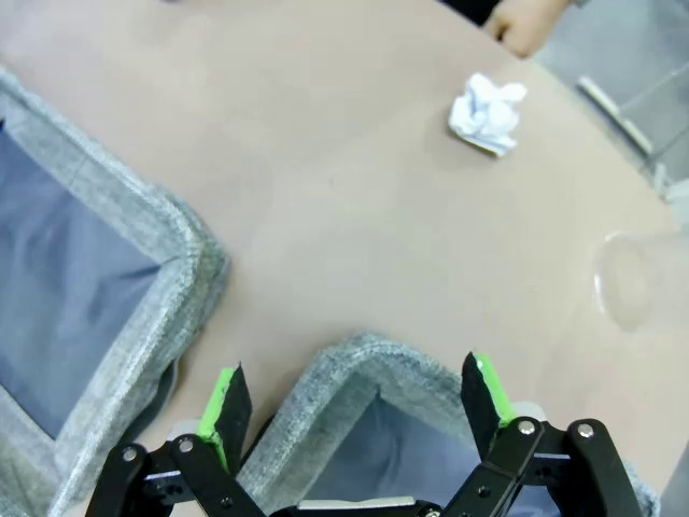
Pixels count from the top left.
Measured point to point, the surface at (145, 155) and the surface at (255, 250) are 105 millimeters apart.
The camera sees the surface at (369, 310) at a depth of 251 millimeters.
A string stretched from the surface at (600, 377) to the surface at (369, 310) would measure 208 millimeters.
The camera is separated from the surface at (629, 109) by 1367 millimeters.
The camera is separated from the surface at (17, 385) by 203 millimeters.
